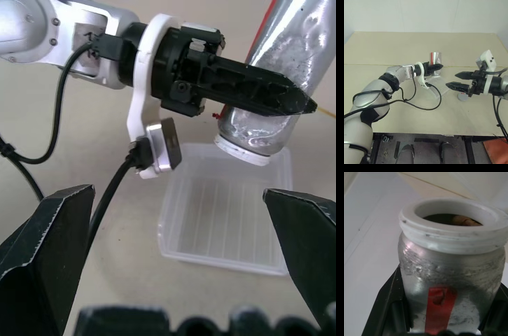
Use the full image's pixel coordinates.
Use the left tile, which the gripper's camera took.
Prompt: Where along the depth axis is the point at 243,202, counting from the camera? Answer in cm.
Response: approximately 27.1 cm

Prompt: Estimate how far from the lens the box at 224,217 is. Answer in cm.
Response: approximately 26.4 cm

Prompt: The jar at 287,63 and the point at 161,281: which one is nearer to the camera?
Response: the jar at 287,63

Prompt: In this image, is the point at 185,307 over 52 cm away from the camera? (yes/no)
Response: no

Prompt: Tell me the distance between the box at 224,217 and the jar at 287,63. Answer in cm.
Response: approximately 14.5 cm

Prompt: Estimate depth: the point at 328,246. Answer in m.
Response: approximately 0.070 m

